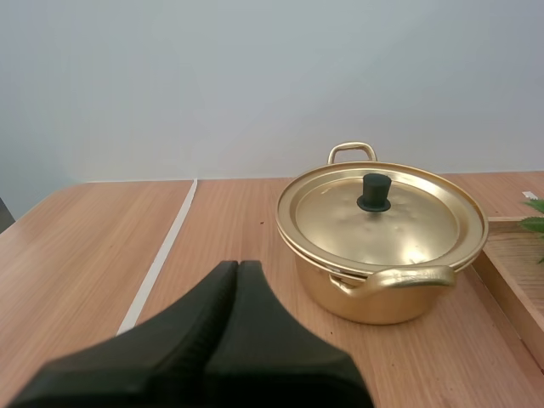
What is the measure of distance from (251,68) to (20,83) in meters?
0.313

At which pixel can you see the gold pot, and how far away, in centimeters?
(374,293), 20.6 centimeters

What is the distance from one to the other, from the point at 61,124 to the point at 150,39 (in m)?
0.189

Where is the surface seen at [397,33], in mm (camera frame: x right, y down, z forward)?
(143, -204, 393)

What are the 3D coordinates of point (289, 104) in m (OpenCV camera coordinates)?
(0.016, -0.132, 0.445)

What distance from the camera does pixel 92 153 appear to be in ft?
1.622

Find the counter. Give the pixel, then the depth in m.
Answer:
[85, 246], 0.378 m

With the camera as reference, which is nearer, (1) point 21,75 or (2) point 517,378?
(2) point 517,378

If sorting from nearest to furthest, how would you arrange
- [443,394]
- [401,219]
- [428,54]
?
[443,394] → [401,219] → [428,54]

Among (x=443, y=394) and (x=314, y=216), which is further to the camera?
(x=314, y=216)

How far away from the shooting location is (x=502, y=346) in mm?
247

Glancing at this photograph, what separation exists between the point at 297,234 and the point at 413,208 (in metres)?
0.102

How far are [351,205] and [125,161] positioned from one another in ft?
1.219

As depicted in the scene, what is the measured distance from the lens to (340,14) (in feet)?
1.262

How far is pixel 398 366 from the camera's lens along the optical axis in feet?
0.779

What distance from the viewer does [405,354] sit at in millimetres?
245

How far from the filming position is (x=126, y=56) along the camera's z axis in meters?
0.419

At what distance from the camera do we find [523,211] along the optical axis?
395 millimetres

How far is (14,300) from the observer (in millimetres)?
310
